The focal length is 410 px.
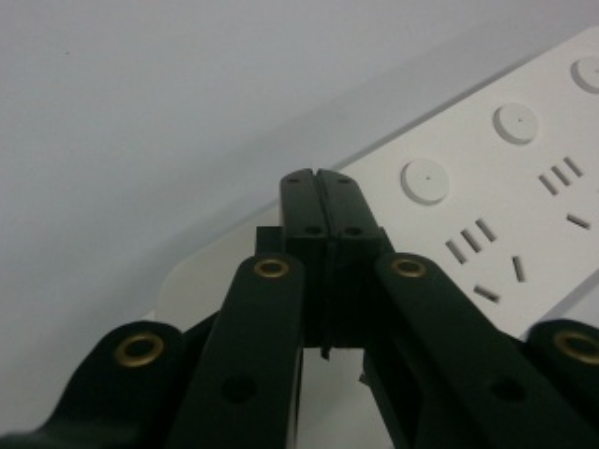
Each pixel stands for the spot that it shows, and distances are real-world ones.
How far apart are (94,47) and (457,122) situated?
14.6 cm

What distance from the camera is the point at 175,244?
5.53 inches

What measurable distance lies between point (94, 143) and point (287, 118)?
75mm

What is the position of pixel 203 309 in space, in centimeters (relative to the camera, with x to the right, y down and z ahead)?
(-2.3, 2.0, 9.4)

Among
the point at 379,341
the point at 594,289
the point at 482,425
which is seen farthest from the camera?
the point at 594,289

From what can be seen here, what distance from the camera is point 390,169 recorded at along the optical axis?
12.9 cm

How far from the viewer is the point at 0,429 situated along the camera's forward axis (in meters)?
0.12

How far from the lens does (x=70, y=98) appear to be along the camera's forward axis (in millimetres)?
156

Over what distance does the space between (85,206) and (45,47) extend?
75mm

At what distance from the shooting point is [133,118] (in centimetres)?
15.6

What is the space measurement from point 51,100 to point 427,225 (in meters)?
0.15

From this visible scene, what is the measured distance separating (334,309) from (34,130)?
0.14 metres

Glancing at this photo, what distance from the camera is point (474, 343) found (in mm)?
60

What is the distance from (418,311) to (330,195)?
0.04 meters

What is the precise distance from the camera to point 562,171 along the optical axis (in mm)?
138

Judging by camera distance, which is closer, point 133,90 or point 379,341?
point 379,341

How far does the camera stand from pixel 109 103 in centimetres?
15.7

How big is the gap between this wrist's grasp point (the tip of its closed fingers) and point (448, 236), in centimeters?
4.7

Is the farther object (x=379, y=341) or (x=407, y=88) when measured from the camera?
(x=407, y=88)

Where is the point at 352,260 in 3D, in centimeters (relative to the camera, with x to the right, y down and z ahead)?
(1.1, 0.7, 8.4)

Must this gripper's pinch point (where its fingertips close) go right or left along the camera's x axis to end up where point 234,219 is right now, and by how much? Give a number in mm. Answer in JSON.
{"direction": "left", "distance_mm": 25}

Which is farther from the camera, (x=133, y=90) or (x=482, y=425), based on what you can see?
(x=133, y=90)

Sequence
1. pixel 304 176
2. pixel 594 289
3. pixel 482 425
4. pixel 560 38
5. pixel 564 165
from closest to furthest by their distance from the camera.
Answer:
pixel 482 425, pixel 304 176, pixel 564 165, pixel 594 289, pixel 560 38

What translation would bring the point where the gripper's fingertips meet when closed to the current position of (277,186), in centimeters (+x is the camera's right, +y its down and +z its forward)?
(-0.9, -1.0, 4.6)

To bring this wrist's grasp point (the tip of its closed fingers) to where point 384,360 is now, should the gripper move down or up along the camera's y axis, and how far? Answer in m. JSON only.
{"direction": "down", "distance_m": 0.030}

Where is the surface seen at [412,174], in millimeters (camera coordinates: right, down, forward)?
(35, -15, 127)

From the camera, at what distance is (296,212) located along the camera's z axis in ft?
0.30
